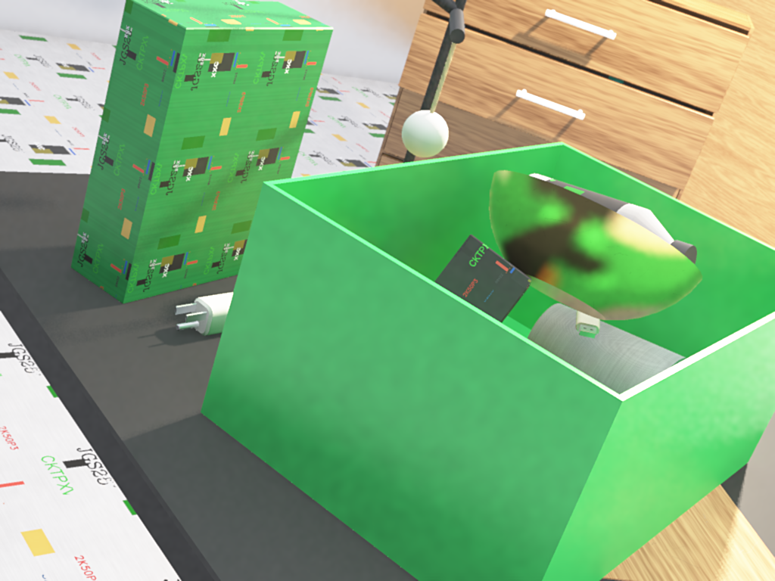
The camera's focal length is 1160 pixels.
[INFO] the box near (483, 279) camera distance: 27.0 inches
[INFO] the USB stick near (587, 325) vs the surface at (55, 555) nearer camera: The USB stick near (587, 325)
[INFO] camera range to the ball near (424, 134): 38.4 inches
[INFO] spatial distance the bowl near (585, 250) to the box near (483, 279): 4.7 inches
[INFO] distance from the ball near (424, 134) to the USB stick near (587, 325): 8.6 inches
